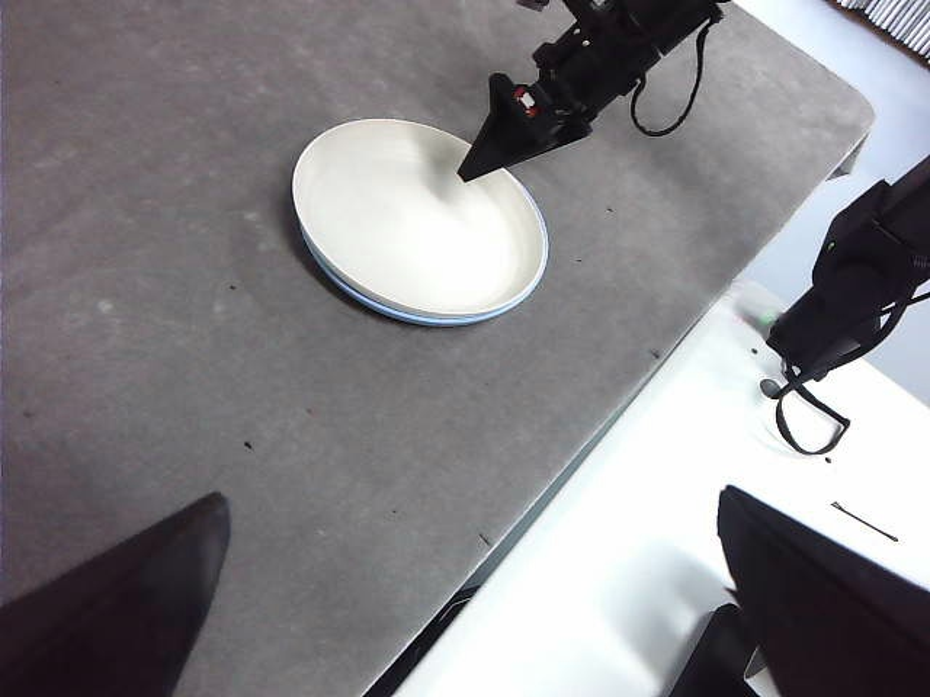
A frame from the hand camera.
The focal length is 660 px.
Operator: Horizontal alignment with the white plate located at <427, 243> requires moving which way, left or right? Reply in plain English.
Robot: To line up with the white plate located at <427, 243>, the gripper must shift left.
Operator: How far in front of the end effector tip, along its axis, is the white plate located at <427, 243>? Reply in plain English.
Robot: Measured along the approach axis, the fingertips are short of the white plate located at <427, 243> by 42.7 cm.
